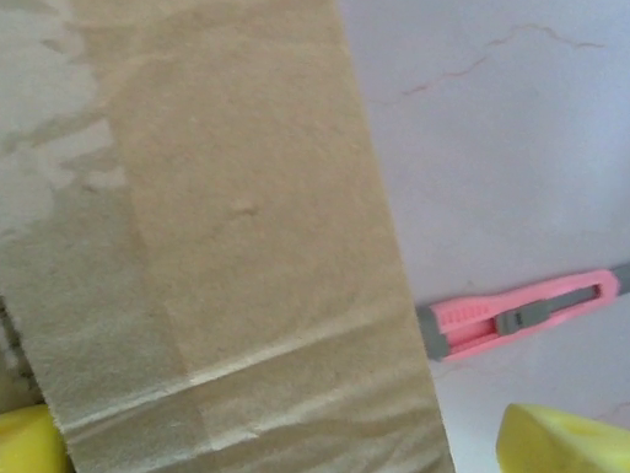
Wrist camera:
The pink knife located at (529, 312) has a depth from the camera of 11.8 inches.
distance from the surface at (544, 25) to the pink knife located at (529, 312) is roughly 6.9 inches
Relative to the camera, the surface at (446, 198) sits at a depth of 11.3 inches.
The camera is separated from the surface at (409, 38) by 10.8 inches.
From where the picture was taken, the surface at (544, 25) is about 12.0 inches away.
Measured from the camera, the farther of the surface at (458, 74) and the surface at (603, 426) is the surface at (458, 74).
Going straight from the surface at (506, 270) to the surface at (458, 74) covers 4.8 inches.
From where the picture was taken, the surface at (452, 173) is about 11.4 inches away.
